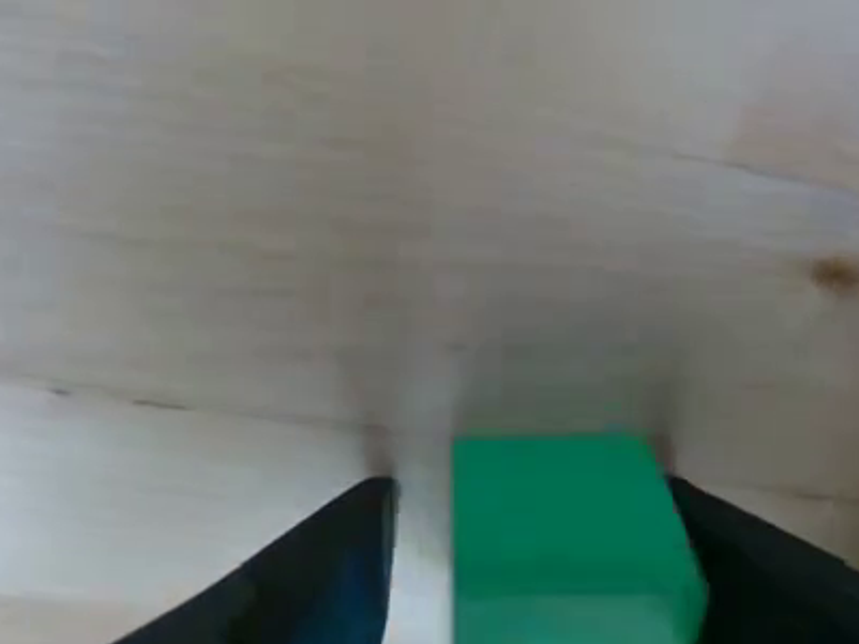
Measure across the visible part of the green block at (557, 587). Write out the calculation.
Real size ≈ 2.9 cm
Edge pixels: (455, 588), (702, 586)
Size in the image = √((702 − 455)² + (588 − 586)²) = 247 px
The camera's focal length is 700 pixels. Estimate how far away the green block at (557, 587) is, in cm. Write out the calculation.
Depth = focal length × real size / size in the image = 700 × 2.9 / 247 = 8.2 cm
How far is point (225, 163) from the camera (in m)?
0.086
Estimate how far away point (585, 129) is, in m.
0.085
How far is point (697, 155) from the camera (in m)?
0.086
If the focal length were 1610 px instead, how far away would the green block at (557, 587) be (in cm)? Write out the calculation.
Depth = focal length × real size / size in the image = 1610 × 2.9 / 247 = 18.9 cm
